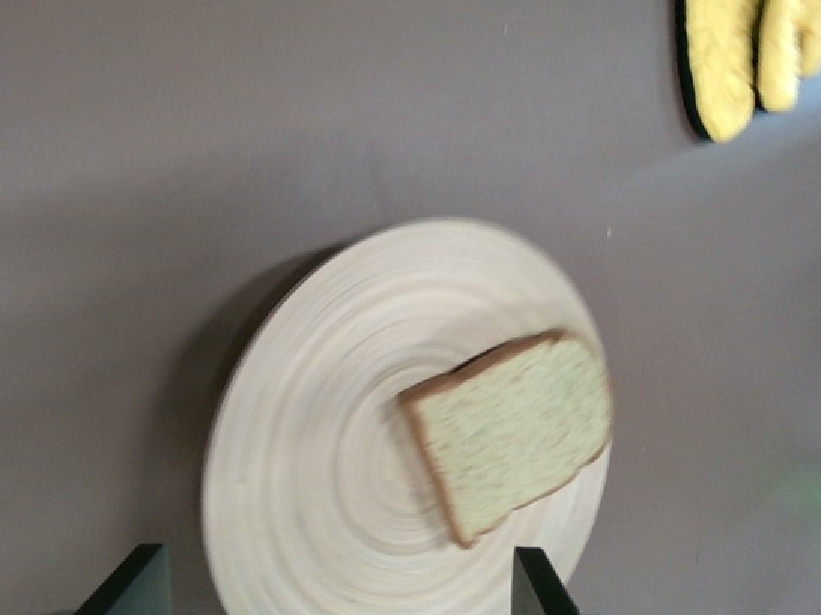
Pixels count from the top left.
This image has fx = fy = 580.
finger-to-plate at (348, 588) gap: 0.21 metres
